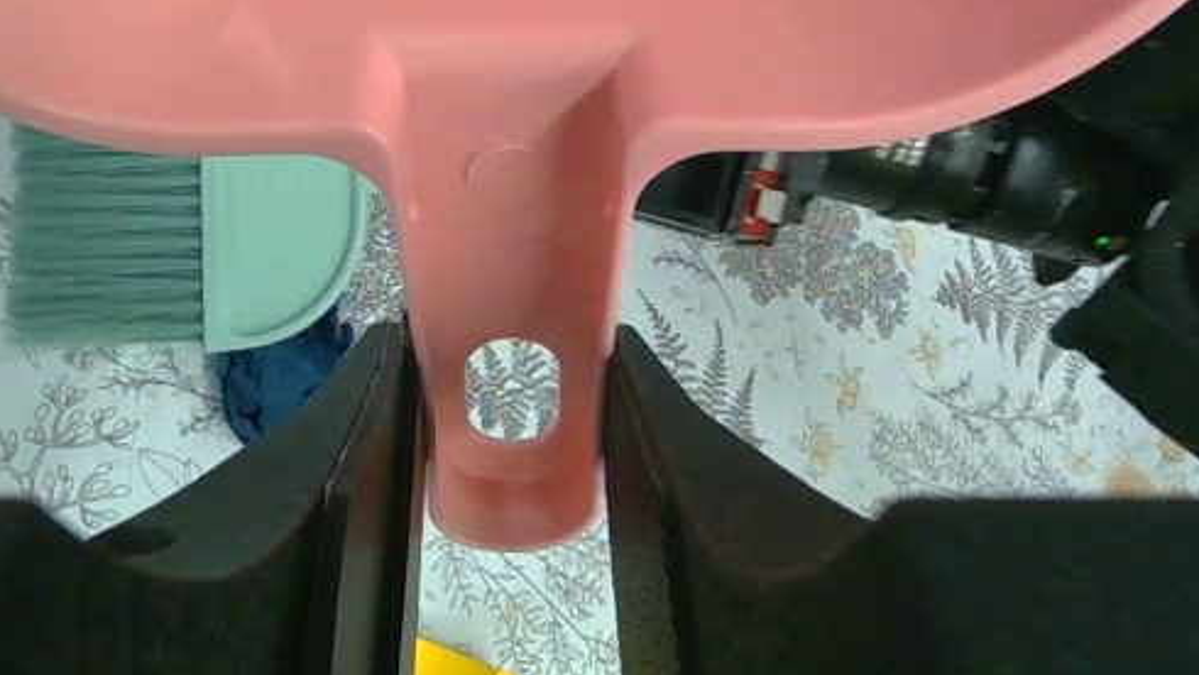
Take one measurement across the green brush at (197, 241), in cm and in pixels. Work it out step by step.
Real size ~ 12.5 cm
Opposite edges: (12, 235), (359, 247)
Size in pixels = sqrt((359 - 12)**2 + (247 - 235)**2) = 347 px
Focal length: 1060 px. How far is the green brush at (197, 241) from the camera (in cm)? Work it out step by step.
Depth = focal length * real size / size in pixels = 1060 * 12.5 / 347 = 38.2 cm
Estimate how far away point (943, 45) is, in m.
0.107
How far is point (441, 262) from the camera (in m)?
0.120
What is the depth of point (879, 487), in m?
0.505
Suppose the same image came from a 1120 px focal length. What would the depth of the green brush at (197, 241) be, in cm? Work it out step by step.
Depth = focal length * real size / size in pixels = 1120 * 12.5 / 347 = 40.3 cm
